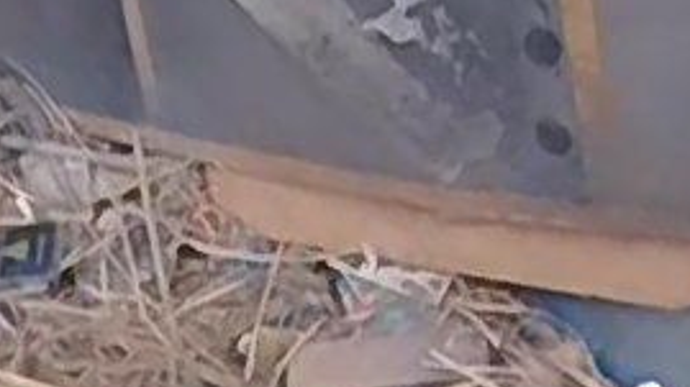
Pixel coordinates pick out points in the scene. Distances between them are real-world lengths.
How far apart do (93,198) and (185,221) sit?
0.09 m

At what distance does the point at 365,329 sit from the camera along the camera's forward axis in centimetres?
110.3

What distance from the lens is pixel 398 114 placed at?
1.04 meters

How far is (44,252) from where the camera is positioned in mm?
1207

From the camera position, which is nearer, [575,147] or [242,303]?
[575,147]

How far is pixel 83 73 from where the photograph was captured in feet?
4.31

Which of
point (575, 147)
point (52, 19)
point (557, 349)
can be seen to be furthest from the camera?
point (52, 19)

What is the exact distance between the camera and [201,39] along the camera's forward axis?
1.17m

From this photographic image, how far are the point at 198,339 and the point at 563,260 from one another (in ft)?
0.91

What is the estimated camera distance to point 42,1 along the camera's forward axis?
1316mm

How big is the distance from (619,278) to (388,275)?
0.20 meters

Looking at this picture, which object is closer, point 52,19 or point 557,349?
point 557,349

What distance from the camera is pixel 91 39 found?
1284 millimetres

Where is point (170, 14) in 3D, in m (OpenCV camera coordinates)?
(-0.134, -0.139, 1.184)

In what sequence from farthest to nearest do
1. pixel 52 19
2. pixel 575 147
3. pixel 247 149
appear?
1. pixel 52 19
2. pixel 247 149
3. pixel 575 147

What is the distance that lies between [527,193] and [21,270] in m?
0.41

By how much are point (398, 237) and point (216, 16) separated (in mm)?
216

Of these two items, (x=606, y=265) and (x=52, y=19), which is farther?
(x=52, y=19)

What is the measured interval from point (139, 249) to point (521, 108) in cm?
37.6

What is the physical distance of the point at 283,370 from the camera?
1.07m

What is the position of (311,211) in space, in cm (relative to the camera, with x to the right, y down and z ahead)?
(-2.5, 1.4, 115.6)

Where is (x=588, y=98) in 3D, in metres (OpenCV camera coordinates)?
(0.151, -0.059, 0.922)

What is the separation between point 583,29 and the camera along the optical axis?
0.91 metres
